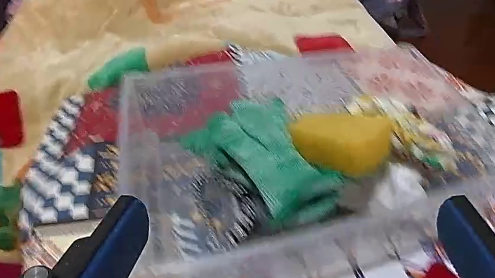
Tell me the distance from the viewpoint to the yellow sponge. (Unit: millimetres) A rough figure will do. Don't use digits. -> Two hundred eighteen millimetres.
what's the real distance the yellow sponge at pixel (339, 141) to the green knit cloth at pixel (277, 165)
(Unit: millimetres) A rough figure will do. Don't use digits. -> Forty millimetres.
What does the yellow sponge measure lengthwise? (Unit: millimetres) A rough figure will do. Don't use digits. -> Sixty-three millimetres.
